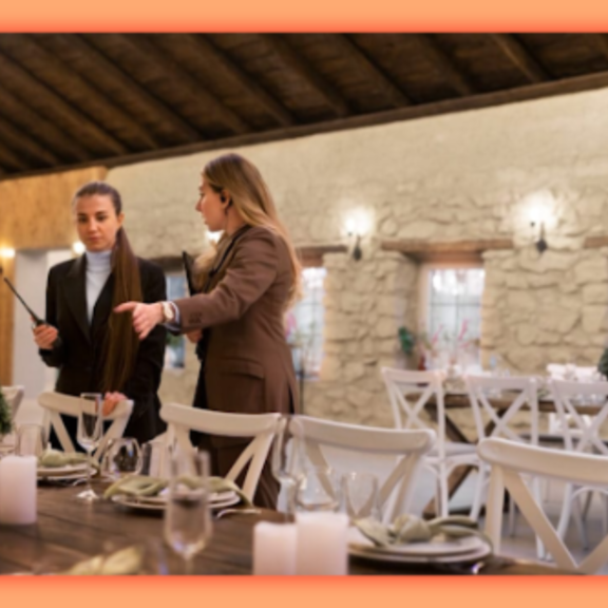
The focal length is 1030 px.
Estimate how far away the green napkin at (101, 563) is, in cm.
154.6
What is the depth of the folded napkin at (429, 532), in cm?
162.9
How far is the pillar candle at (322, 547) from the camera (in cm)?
144.6
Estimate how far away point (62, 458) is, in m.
2.416
